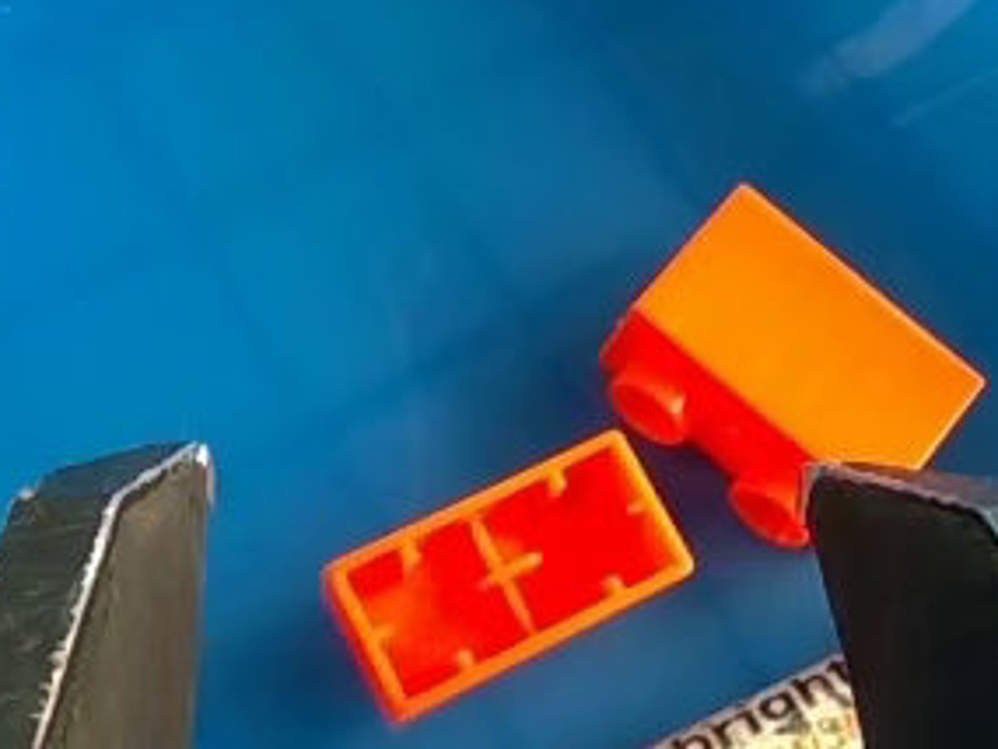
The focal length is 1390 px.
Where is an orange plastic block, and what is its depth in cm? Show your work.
Location: (558, 547)
Endpoints: (356, 649), (652, 497)
Size in the image = √((652 − 356)² + (649 − 497)²) = 333 px
Real size ≈ 3.6 cm
Distance from the camera = focal length × real size / size in the image = 1390 × 3.6 / 333 = 15.0 cm
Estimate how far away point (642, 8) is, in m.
0.20
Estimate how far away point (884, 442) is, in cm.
15.2
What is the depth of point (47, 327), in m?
0.18
